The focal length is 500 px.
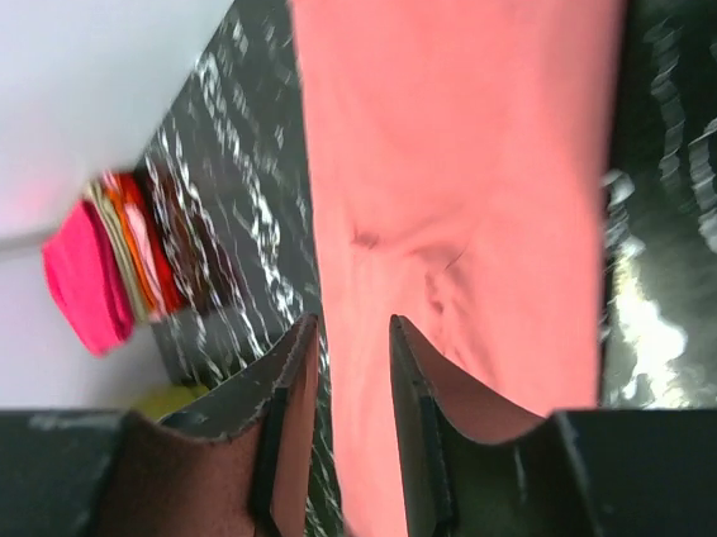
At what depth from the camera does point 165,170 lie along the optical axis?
66.5cm

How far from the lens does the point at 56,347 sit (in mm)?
865

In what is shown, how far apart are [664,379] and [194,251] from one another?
564mm

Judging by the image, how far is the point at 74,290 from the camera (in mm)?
769

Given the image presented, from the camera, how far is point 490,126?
285 millimetres

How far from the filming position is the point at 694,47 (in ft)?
0.675

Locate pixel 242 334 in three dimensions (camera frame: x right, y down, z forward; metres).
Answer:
(-0.145, 0.083, 0.623)

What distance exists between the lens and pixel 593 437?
0.109 feet

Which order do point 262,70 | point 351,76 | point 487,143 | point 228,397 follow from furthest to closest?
point 262,70
point 351,76
point 487,143
point 228,397

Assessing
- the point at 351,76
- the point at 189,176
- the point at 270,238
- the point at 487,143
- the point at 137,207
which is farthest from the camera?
the point at 137,207

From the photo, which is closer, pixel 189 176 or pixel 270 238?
pixel 270 238

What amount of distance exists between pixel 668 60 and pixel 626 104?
24 millimetres

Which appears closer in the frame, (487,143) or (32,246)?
(487,143)

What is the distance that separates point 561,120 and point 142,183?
65.7 centimetres

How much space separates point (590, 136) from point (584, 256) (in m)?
0.063

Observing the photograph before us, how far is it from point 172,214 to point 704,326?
629mm

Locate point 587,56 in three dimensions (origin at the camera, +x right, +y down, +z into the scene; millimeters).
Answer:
(109, -101, 233)

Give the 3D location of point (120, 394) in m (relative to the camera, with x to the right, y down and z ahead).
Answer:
(-0.437, 0.231, 0.910)

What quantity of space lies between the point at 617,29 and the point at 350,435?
399 millimetres

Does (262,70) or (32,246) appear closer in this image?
(262,70)

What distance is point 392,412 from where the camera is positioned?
428mm

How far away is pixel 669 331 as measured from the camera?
0.245m

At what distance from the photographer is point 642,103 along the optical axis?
0.226 m
